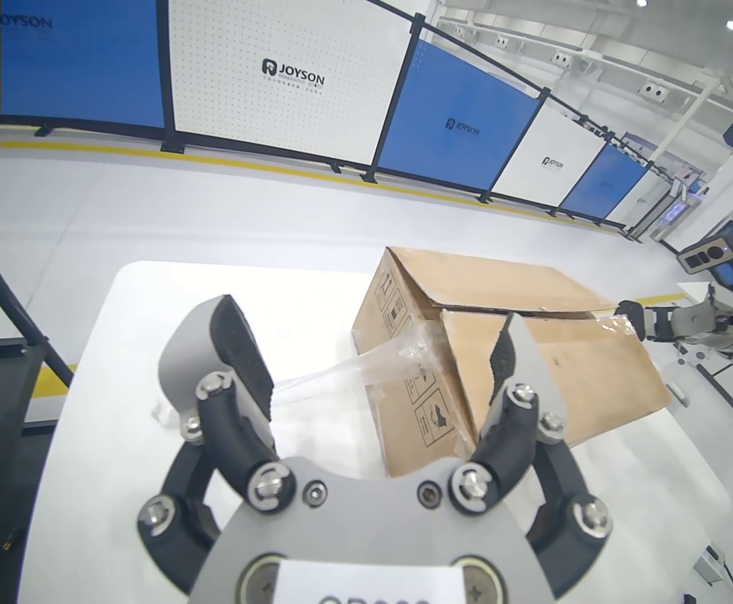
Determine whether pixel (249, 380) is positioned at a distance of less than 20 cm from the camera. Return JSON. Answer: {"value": true}
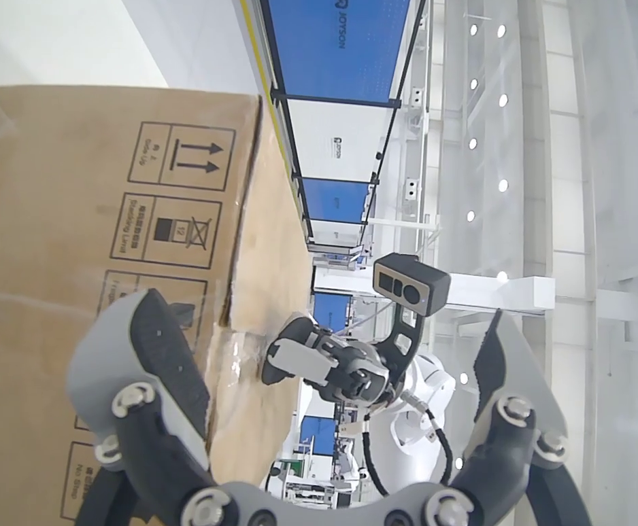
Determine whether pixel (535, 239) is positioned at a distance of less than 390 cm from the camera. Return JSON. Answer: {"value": false}
